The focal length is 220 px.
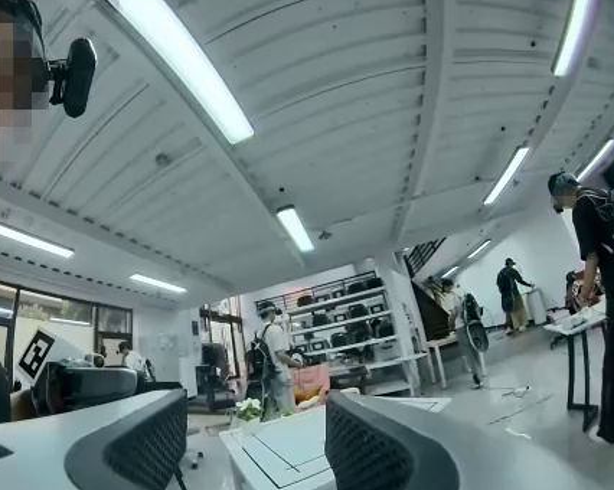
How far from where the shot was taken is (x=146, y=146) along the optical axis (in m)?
1.53

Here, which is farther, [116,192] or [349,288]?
[349,288]

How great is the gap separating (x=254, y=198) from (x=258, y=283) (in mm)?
2714

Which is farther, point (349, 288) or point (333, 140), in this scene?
point (349, 288)

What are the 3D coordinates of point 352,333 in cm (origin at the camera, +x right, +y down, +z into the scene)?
(85.6, 153.4, 374.6)

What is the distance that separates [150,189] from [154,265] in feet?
5.91

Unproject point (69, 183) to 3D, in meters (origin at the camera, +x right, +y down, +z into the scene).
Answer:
(-2.245, -0.758, 1.370)

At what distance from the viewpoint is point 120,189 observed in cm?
175.1

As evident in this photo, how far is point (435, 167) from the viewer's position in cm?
284.1

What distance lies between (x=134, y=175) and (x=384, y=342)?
436.5 cm

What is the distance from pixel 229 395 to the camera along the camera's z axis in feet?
9.09

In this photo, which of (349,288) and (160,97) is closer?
(160,97)

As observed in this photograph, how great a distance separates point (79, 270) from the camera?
8.051 feet

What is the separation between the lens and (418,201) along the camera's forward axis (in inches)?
136.37

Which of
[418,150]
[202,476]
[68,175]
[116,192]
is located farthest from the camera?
[418,150]

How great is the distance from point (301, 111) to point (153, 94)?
1.19m

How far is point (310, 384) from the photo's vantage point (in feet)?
8.50

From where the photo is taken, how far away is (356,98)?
1859 mm

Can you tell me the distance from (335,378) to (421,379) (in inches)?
71.24

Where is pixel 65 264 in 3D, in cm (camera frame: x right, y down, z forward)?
(-384.5, 12.4, 218.5)

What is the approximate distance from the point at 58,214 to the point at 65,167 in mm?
685

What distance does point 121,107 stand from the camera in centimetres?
117.2

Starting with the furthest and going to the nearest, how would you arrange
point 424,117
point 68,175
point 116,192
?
point 424,117, point 116,192, point 68,175
